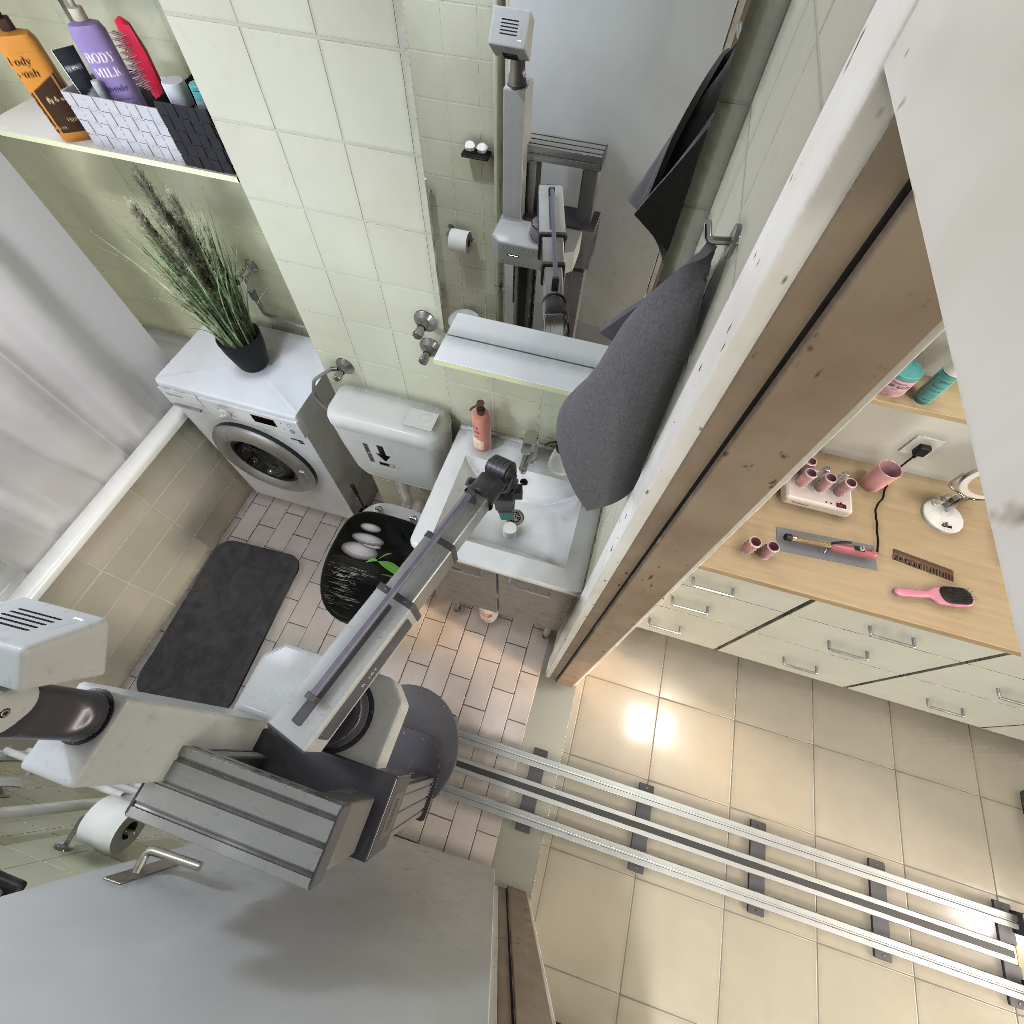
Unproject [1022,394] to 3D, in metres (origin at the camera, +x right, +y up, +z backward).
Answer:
(0.125, 0.029, -0.112)

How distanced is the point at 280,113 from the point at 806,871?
2.809 metres

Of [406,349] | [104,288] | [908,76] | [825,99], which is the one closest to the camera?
[908,76]

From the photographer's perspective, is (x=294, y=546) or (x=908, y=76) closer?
(x=908, y=76)

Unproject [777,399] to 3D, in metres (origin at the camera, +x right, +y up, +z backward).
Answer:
(0.249, 0.106, -0.429)

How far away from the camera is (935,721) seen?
2.018 m

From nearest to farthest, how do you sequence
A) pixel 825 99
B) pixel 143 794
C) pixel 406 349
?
pixel 825 99 < pixel 143 794 < pixel 406 349

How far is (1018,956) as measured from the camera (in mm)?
1628

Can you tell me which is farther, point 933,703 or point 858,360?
point 933,703

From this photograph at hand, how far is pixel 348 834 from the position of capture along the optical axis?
2.641ft

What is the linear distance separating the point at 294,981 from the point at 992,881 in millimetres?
2523

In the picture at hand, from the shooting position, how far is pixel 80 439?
160.6cm

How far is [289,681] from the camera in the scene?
40.51 inches

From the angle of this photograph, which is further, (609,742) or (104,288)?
(609,742)

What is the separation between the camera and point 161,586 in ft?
6.780

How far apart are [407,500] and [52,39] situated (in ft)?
5.286

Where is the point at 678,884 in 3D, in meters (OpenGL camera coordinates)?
(0.628, -1.406, -1.724)

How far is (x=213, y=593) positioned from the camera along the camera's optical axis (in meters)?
2.206

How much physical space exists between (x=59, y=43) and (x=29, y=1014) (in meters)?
1.997

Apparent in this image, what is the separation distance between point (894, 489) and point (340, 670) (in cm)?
179.4

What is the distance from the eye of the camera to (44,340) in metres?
1.437

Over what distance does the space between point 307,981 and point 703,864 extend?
1.630 meters

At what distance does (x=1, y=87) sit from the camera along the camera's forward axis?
4.382 ft
